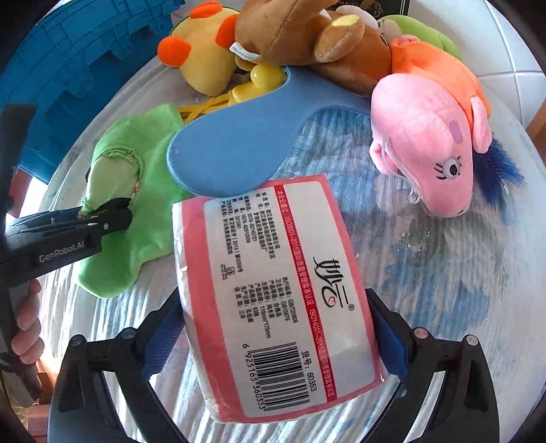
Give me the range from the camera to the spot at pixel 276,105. Approximately 4.8 in.
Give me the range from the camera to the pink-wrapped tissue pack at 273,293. Approximately 3.5 in.
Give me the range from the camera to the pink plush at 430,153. Approximately 3.7 in.
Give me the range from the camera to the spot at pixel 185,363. Approximately 5.0 in.
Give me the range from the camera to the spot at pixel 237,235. Approximately 3.8 in.
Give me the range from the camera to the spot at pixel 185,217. Approximately 4.0 in.
